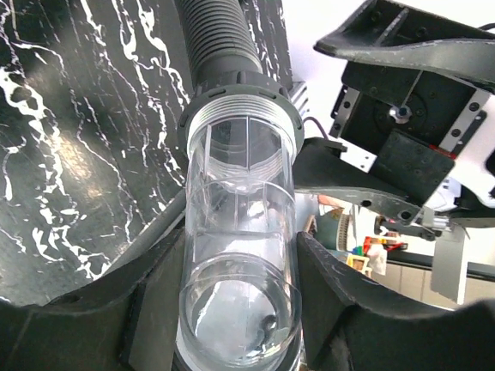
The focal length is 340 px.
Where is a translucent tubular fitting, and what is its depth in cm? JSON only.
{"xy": [240, 299], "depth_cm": 11.2}
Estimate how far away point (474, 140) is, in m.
0.236
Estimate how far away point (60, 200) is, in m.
0.296
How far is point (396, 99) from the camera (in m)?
0.231
